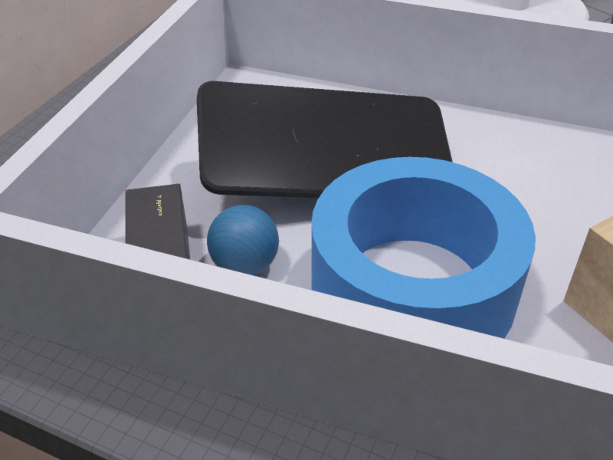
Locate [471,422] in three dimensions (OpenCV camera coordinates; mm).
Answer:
(69, 81, 299)

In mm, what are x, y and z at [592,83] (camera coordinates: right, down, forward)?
(195, -100, 487)

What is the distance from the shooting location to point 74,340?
36.4 centimetres

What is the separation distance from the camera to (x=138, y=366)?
360mm

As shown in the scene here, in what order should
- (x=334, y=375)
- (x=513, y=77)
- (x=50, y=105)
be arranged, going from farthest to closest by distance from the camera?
(x=50, y=105), (x=513, y=77), (x=334, y=375)

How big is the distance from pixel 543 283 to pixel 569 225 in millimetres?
55

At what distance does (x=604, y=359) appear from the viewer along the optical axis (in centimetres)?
35.9

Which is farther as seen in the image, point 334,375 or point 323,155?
point 323,155

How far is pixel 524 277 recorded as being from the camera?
34.4cm

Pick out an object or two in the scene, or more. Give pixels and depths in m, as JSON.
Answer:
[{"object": "ball", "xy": [243, 240], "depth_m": 0.375}, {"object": "phone", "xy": [306, 136], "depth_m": 0.436}]

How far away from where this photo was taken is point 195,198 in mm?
452

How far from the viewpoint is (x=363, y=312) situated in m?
0.289

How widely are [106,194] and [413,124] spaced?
0.651 ft

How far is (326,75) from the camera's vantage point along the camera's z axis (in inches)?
21.75

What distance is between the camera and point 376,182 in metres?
0.388

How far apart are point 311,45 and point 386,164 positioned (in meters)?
0.178

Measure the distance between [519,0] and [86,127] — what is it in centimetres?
39.6

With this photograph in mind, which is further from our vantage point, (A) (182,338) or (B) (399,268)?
(B) (399,268)
